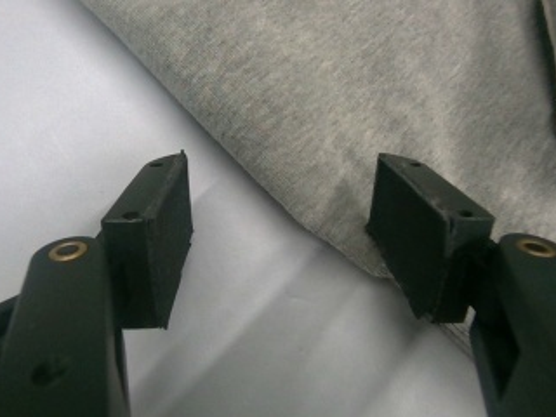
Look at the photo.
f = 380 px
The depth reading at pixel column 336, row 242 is 4 in.
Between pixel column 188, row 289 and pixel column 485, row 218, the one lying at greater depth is pixel column 188, row 289.
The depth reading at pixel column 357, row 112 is 5 in.
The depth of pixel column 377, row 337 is 4 in.
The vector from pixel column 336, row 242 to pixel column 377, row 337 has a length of 1 in.
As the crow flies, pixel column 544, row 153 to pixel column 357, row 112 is 3 in.
